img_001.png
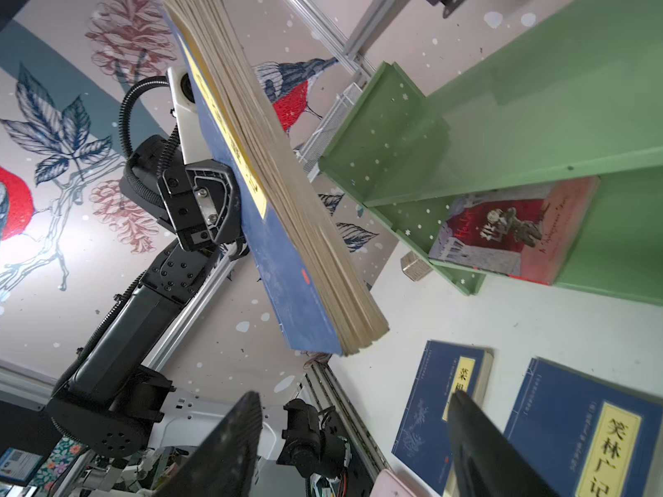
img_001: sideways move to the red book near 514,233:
Right by 20.2 cm.
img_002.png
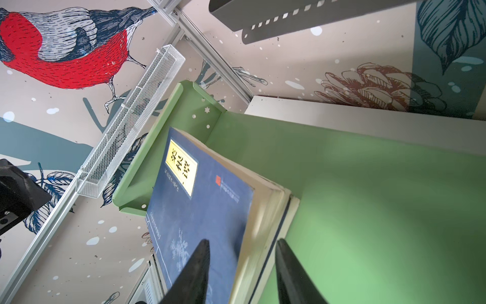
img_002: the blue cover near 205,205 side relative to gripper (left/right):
Left.
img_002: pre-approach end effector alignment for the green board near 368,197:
Right by 9.2 cm, then up by 0.4 cm.
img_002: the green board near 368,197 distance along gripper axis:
3.3 cm.
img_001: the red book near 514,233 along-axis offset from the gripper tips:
25.2 cm.
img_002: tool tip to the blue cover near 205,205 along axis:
5.1 cm.
